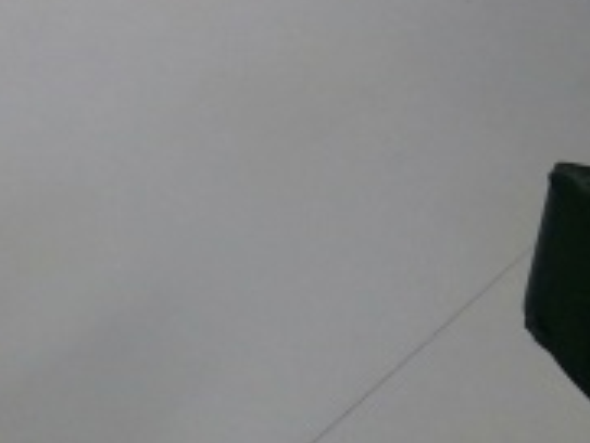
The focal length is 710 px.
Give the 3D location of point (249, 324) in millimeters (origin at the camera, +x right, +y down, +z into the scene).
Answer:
(-18, 40, 273)

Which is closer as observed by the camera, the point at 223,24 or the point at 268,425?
the point at 268,425

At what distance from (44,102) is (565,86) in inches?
12.50

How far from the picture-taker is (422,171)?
36.7 centimetres

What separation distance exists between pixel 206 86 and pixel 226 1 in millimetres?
85

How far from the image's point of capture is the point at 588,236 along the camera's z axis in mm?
97

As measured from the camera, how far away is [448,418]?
272mm

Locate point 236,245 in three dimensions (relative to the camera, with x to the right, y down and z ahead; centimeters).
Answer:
(-2.6, 1.1, 29.8)

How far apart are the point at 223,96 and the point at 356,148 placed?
72 millimetres

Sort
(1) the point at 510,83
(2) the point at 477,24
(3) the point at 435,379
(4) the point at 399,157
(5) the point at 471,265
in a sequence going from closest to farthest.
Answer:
(3) the point at 435,379 → (5) the point at 471,265 → (4) the point at 399,157 → (1) the point at 510,83 → (2) the point at 477,24

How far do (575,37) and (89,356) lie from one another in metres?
0.415

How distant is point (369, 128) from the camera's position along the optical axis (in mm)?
378

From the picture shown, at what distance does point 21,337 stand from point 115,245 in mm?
56

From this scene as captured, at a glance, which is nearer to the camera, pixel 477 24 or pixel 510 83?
pixel 510 83

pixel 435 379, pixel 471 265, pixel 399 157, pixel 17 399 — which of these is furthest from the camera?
pixel 399 157

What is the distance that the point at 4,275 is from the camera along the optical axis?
10.01 inches

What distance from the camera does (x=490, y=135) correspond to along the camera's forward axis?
0.406 meters

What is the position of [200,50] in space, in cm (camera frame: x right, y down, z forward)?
(-5.2, -9.2, 38.4)

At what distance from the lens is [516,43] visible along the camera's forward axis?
48.5 cm

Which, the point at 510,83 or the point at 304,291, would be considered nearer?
the point at 304,291

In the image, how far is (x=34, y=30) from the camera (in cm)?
35.8

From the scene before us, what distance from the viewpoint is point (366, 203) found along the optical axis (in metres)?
0.339

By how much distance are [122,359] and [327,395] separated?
7.7 centimetres
